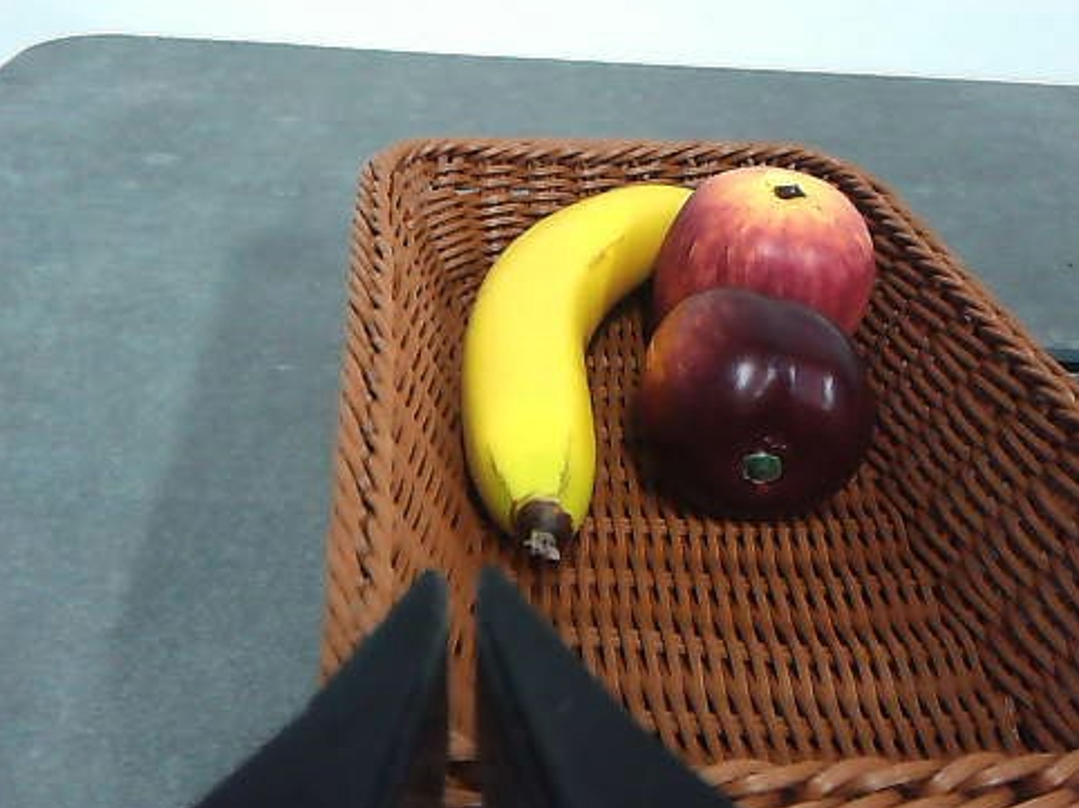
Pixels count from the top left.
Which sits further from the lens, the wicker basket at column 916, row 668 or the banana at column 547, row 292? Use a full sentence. Between the banana at column 547, row 292 and the wicker basket at column 916, row 668, the object deeper in the scene is the banana.
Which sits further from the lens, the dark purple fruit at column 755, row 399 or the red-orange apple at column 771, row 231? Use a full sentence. Between the red-orange apple at column 771, row 231 and the dark purple fruit at column 755, row 399, the object deeper in the scene is the red-orange apple.
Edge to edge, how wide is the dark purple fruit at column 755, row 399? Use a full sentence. The physical width of the dark purple fruit at column 755, row 399 comes out to 0.063 metres.
